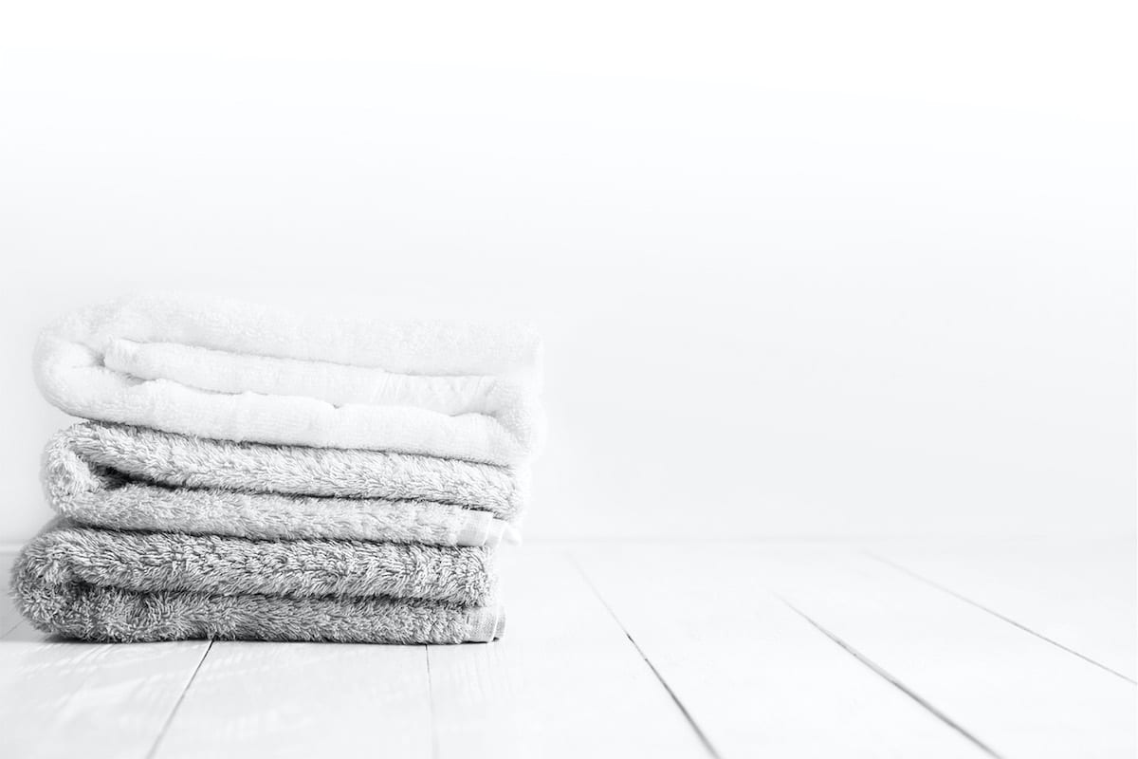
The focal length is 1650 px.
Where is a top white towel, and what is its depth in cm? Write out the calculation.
Location: (298, 378)
Opposite edges: (35, 354), (537, 398)
Apparent size = √((537 - 35)² + (398 - 354)²) = 504 px
Physical size ≈ 31.7 cm
Distance = focal length · physical size / apparent size = 1650 · 31.7 / 504 = 103.8 cm
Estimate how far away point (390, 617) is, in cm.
101.3
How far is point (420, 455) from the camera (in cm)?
104.1
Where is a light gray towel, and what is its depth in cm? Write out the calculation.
Location: (250, 588)
Opposite edges: (11, 582), (496, 605)
Apparent size = √((496 - 11)² + (605 - 582)²) = 486 px
Physical size ≈ 29.4 cm
Distance = focal length · physical size / apparent size = 1650 · 29.4 / 486 = 99.8 cm
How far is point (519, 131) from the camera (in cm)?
132.0
